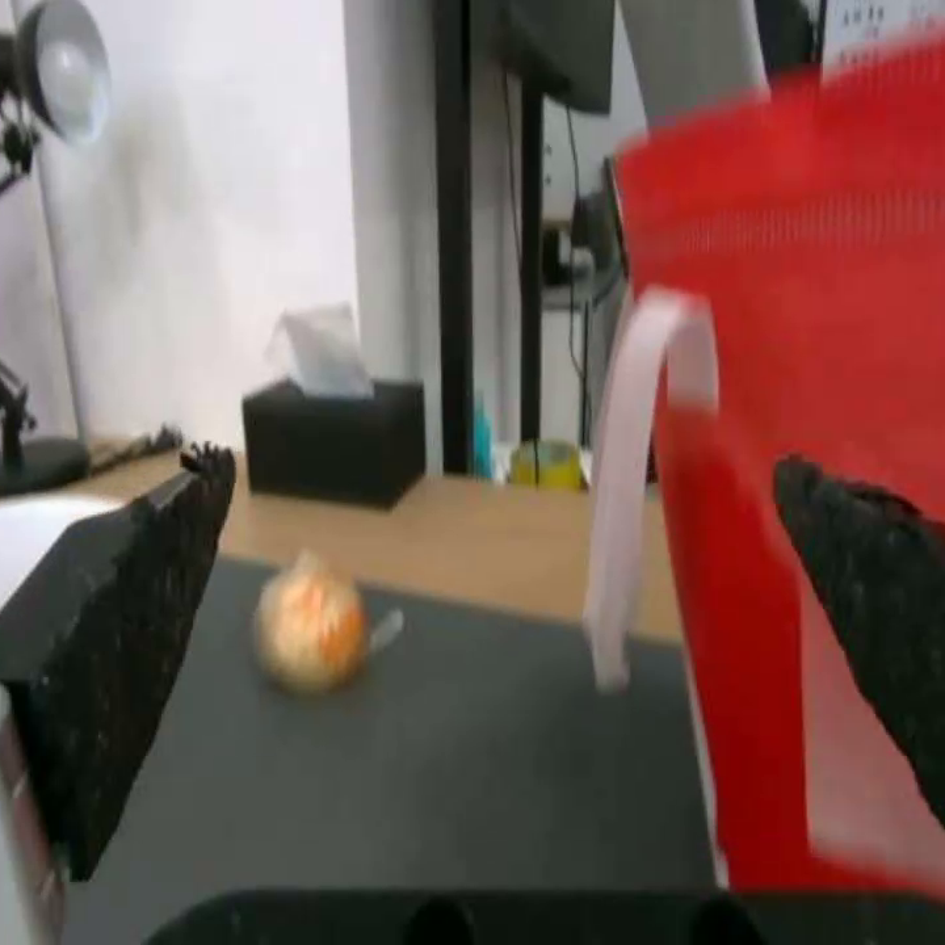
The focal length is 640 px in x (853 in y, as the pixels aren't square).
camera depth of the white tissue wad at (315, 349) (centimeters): 78
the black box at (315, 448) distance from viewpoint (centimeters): 79
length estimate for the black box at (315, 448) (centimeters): 23
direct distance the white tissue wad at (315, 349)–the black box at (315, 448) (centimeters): 9
